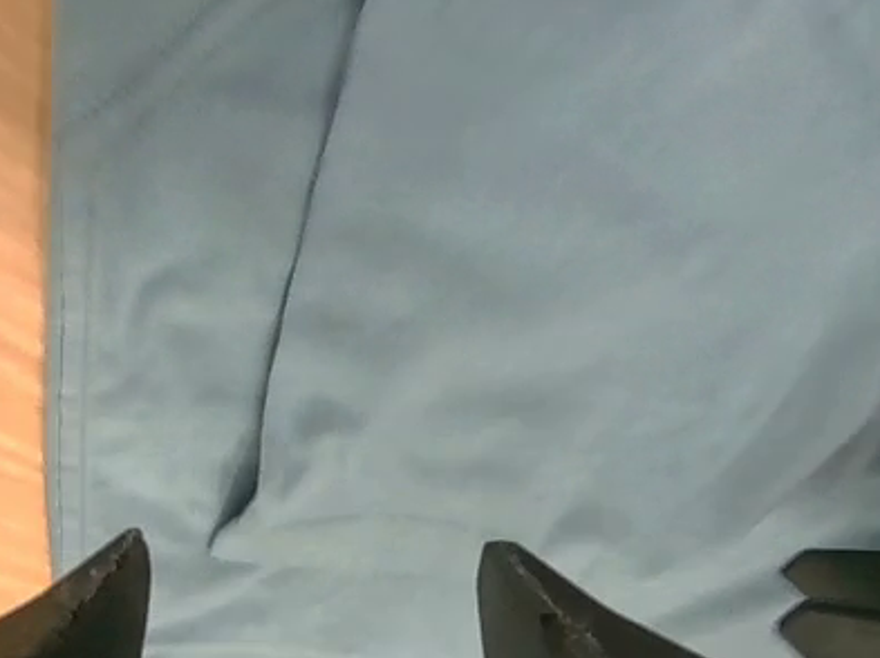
The cloth at (614, 240) left of the gripper?
Answer:
no
How much further along its pointing direction must the tool tip go to reach the level of the cloth at (614, 240)? Answer in centimeters. Number only.
Answer:
10.3
